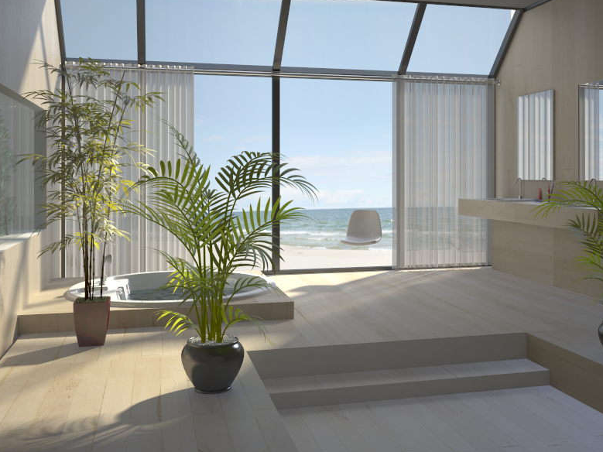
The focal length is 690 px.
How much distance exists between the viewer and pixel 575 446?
3302mm

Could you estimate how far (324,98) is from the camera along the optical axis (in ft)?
57.0

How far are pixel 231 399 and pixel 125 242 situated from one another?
12.6 feet

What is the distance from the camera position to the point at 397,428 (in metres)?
3.58

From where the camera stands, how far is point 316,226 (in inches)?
693

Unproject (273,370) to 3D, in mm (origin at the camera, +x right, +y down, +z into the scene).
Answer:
(-161, 849, 4145)

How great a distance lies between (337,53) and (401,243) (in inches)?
432

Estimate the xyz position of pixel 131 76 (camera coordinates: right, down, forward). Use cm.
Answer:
(-164, -145, 663)

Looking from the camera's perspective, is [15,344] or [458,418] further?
[15,344]

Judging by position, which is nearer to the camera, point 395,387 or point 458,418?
point 458,418

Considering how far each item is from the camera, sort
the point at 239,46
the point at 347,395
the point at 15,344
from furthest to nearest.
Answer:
the point at 239,46, the point at 15,344, the point at 347,395

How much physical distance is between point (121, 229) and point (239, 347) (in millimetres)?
3654

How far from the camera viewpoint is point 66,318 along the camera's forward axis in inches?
184

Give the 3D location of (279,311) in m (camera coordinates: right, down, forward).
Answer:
(-0.16, 0.60, 4.96)

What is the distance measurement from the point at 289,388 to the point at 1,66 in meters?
2.48

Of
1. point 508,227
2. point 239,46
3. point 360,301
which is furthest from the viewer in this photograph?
point 239,46

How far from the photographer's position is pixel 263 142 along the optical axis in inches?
682

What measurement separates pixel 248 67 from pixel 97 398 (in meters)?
4.40

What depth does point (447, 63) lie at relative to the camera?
56.3 feet

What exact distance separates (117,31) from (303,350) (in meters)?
13.8

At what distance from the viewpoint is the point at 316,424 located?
365 cm

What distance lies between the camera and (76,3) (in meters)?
15.7
